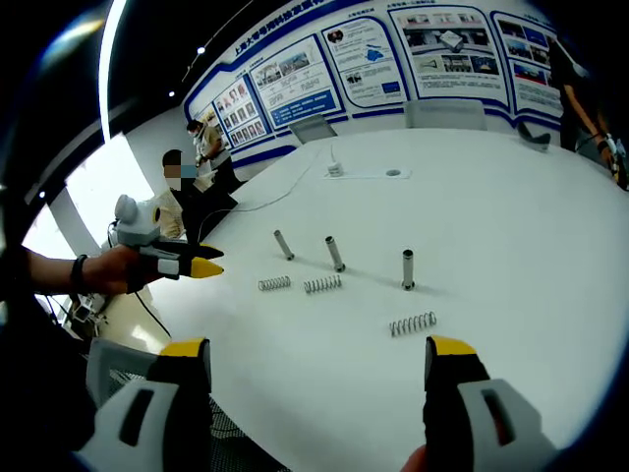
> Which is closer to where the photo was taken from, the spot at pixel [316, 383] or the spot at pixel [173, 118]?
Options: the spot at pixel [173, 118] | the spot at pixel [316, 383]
the spot at pixel [316, 383]
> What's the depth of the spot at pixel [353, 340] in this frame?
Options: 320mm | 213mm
213mm
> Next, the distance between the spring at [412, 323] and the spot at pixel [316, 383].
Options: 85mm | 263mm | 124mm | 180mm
124mm
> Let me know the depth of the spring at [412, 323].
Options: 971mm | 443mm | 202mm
202mm
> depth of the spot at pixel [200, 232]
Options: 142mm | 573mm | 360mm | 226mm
573mm
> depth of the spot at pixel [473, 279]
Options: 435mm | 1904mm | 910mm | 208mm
208mm
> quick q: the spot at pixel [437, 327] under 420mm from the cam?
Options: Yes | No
Yes
